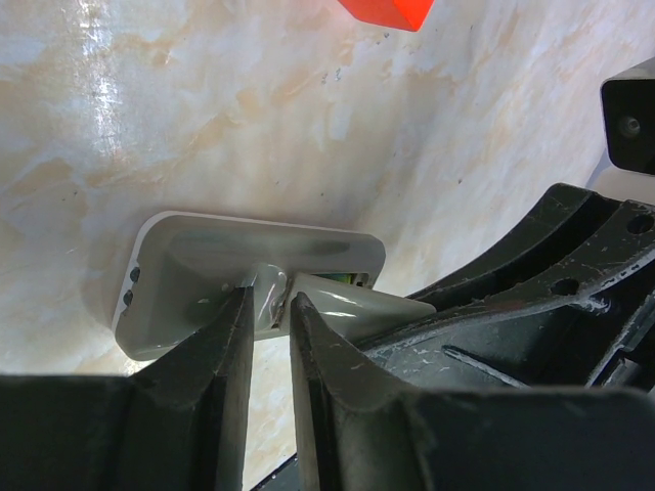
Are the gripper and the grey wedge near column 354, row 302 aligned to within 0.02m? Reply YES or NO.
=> NO
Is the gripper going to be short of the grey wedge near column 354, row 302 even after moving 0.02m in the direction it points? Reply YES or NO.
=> NO
